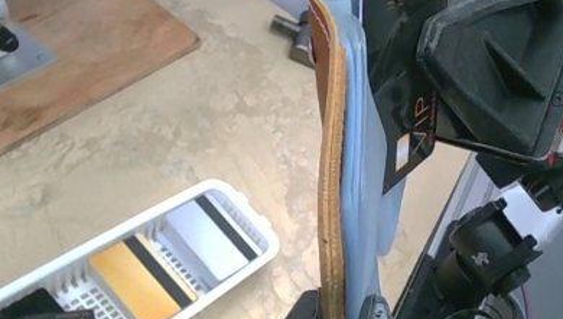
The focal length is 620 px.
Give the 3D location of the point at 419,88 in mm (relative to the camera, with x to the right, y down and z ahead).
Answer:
(44, -22, 192)

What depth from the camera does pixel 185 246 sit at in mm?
608

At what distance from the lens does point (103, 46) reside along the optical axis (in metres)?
0.770

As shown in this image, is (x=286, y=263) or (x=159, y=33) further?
(x=159, y=33)

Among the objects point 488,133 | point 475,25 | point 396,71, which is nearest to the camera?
point 396,71

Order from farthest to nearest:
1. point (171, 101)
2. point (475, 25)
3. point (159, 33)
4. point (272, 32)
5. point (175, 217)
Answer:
1. point (272, 32)
2. point (159, 33)
3. point (171, 101)
4. point (175, 217)
5. point (475, 25)

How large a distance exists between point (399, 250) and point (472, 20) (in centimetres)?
55.3

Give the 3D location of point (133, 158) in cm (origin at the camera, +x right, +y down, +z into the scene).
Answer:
(-15.4, 0.0, 69.5)

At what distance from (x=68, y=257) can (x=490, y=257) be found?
1.264 feet

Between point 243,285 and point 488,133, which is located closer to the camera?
point 488,133

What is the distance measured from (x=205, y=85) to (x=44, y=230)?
272 millimetres

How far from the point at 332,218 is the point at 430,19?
0.097m

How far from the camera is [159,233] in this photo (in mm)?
611

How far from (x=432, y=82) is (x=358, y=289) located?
0.099 metres

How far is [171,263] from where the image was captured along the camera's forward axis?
1.948ft

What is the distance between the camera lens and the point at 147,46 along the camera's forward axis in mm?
793

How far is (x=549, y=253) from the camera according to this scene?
31.06 inches

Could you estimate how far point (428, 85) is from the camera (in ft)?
0.648

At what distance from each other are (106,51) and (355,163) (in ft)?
2.271

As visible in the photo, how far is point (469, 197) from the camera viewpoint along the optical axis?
2.683ft

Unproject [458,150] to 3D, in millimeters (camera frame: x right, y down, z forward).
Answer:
(256, -13, 872)

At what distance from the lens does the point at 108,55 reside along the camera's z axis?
2.504ft

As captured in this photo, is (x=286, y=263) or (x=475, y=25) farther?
(x=286, y=263)
